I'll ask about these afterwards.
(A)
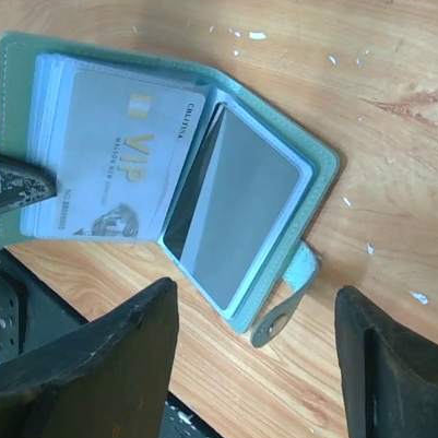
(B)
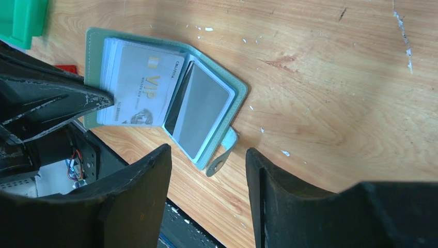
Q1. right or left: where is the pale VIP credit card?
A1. left

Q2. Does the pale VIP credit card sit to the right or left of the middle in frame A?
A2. left

